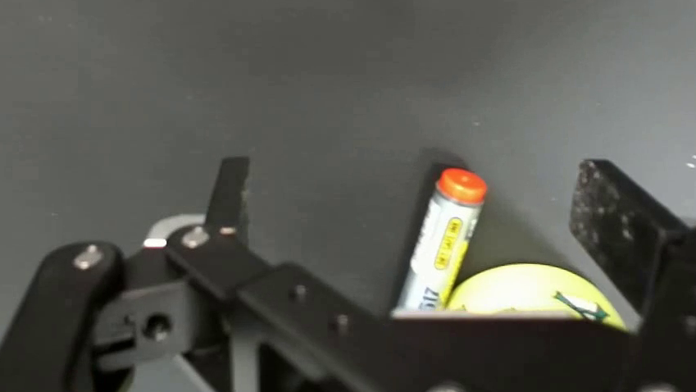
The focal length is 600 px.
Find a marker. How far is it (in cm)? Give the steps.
Position in the image: (455, 204)
Edge pixels: (418, 236), (465, 251)
Apparent size = √((465 - 418)² + (251 - 236)²) = 49 px
True size ≈ 1.9 cm
Depth = focal length · true size / apparent size = 600 · 1.9 / 49 = 23.3 cm
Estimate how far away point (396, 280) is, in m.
0.27
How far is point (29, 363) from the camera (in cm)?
8.3
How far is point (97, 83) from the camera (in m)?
0.24
